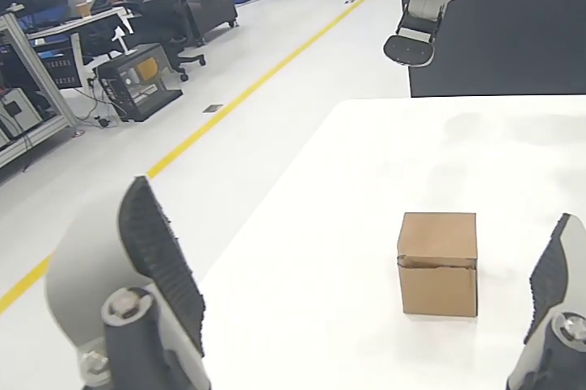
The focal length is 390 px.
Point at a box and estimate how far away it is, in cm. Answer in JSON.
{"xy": [437, 251], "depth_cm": 38.1}
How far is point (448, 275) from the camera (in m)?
0.385
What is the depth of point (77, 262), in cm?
7.9
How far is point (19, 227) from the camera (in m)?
2.037
